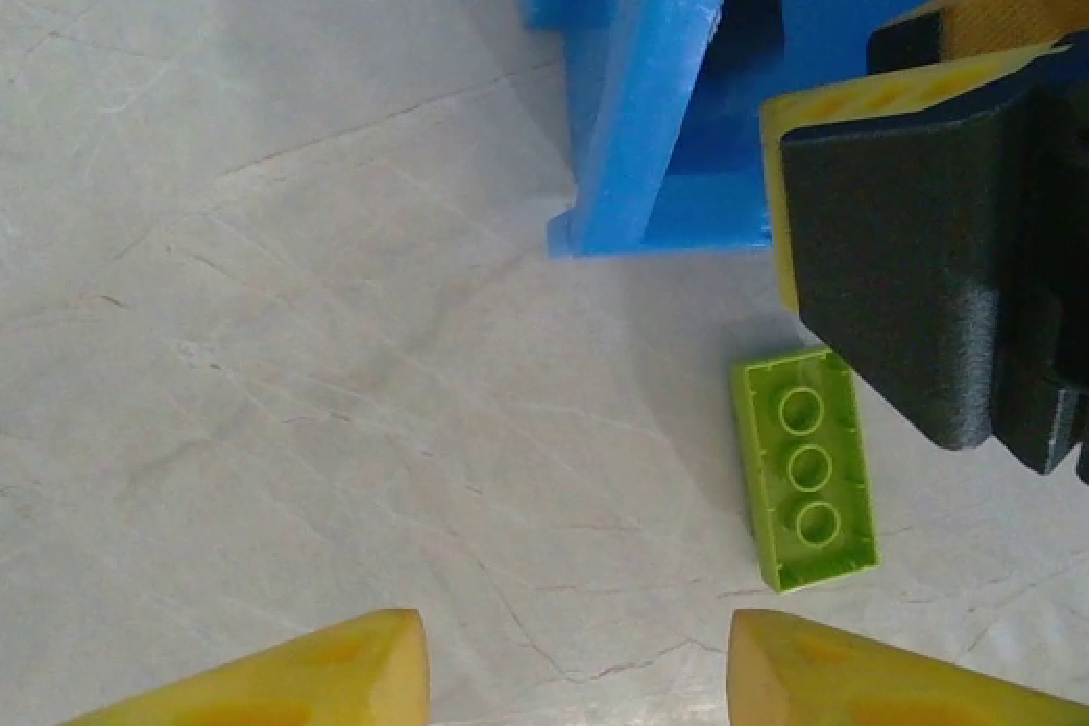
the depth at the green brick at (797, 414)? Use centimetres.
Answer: 22.4 cm
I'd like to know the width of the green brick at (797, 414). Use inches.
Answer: 1.3 in
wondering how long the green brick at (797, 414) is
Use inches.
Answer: 2.5 in
